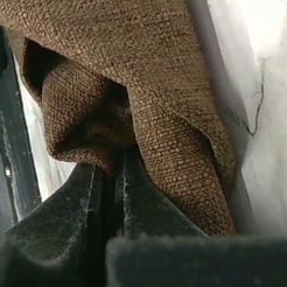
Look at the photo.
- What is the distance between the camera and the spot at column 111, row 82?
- Around 12.5 cm.
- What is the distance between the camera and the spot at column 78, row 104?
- Around 12.6 cm.
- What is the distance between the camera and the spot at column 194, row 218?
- Around 10.7 cm.
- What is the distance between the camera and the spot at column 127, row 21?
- Around 10.3 cm.
